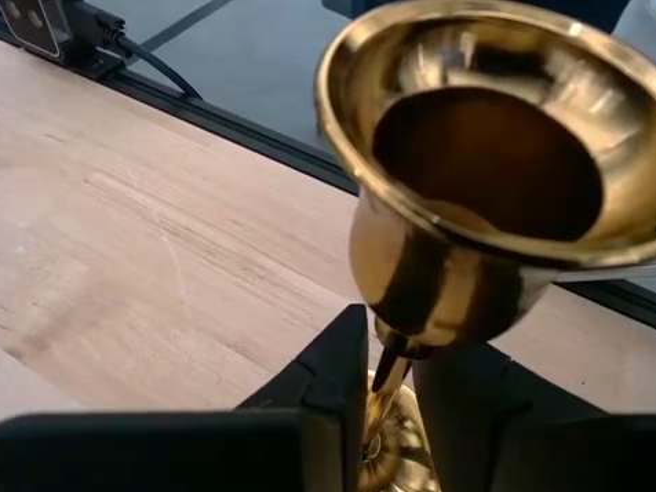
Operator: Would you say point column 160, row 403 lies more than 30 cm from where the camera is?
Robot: Nope.
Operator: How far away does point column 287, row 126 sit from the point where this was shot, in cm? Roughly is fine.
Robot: I'd say 28 cm.
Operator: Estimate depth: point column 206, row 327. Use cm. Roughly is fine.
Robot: 20 cm from the camera.
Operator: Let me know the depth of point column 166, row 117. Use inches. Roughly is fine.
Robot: About 11 in from the camera.
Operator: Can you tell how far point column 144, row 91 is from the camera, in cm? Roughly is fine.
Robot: It's roughly 29 cm from the lens.
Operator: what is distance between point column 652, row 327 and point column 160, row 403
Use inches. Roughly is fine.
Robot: It comes to 9 in.
